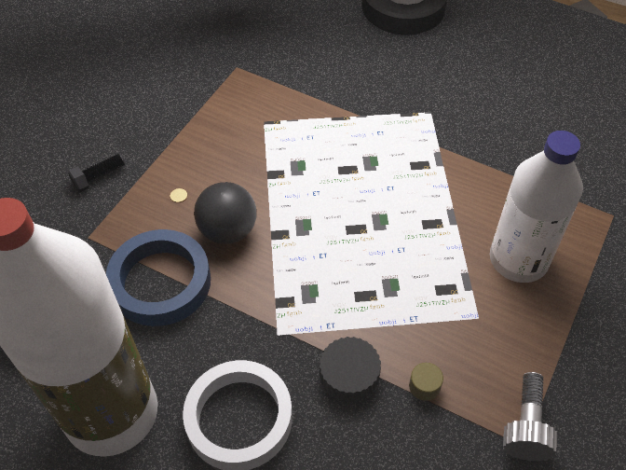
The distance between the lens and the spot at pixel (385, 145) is 93.9 centimetres.
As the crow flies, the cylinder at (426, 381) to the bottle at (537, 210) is 19.5 centimetres.
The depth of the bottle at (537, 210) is 72.4 centimetres.
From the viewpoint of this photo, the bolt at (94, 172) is 89.7 centimetres away.
